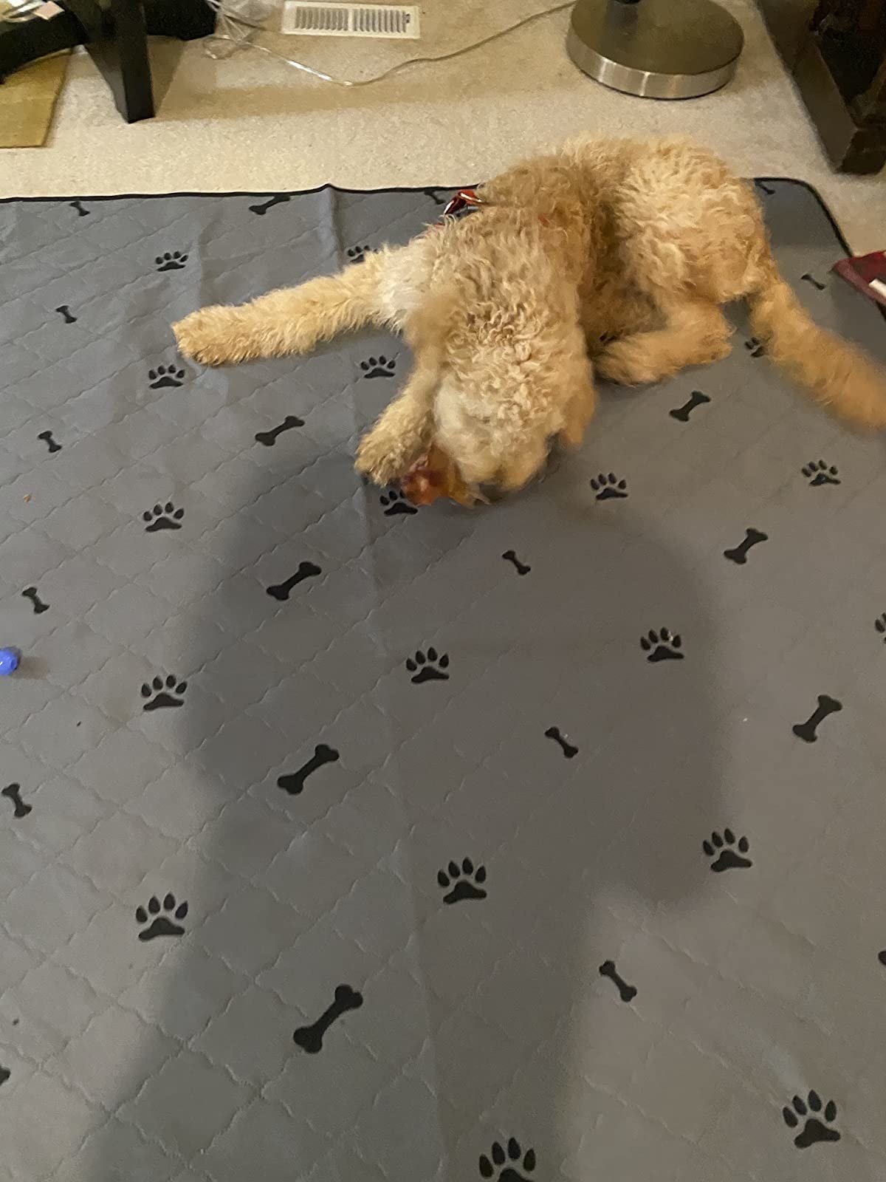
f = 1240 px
Depth estimate for the brown chew treat at (x=435, y=480), please. Report lengths in metres.
Depth: 1.47 m.
